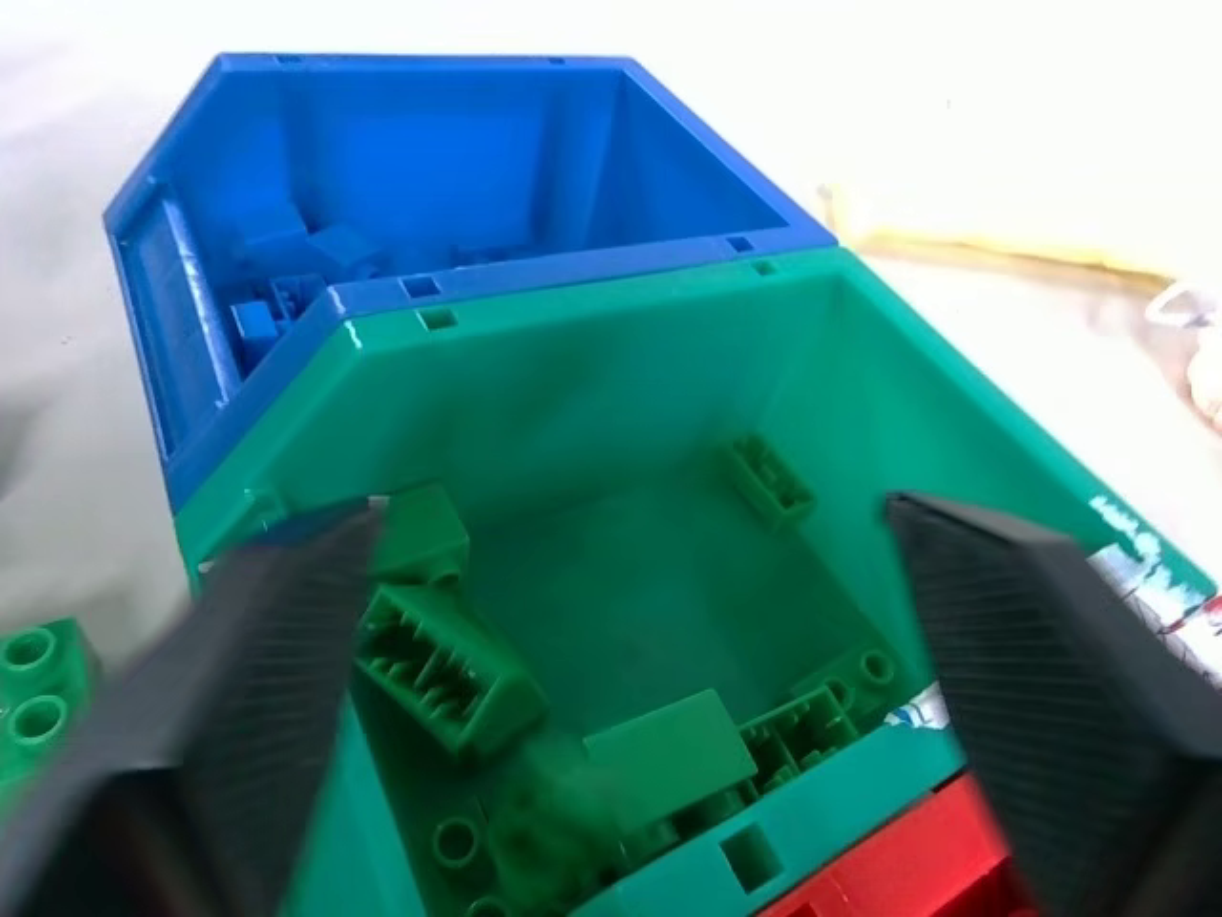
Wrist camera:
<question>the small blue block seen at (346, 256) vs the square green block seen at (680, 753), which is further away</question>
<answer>The small blue block, I'd say.</answer>
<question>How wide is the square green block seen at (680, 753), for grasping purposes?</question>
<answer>Maybe 2.0 centimetres.</answer>
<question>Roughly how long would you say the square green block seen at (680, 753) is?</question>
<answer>Approximately 3.0 centimetres.</answer>
